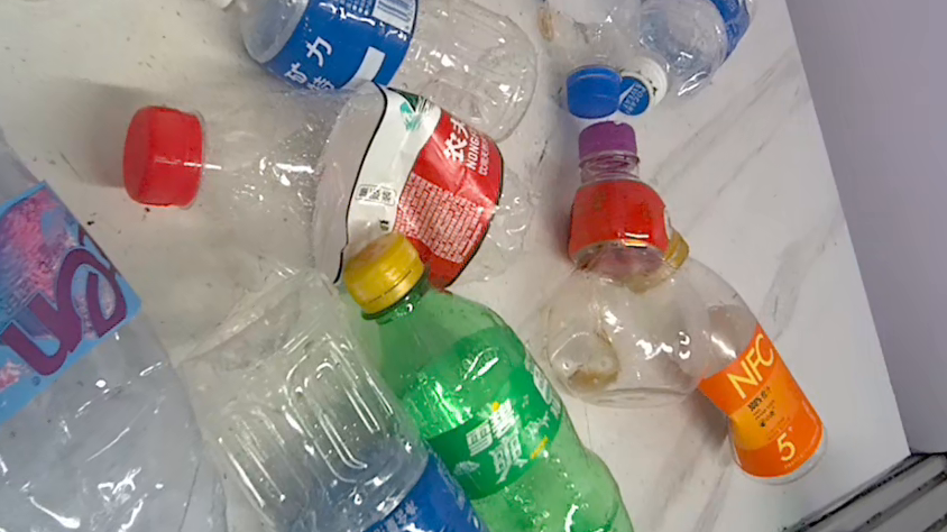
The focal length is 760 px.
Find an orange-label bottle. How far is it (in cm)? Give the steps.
Pixel: (759, 396)
Endpoints: (731, 365), (799, 472)
Span in the image = √((799 - 731)² + (472 - 365)²) = 127 px
Real span ≈ 7.5 cm
Distance = focal length · real span / span in the image = 760 · 7.5 / 127 = 44.9 cm
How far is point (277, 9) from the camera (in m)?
0.293
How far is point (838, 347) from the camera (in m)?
0.618
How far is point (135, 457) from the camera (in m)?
0.219
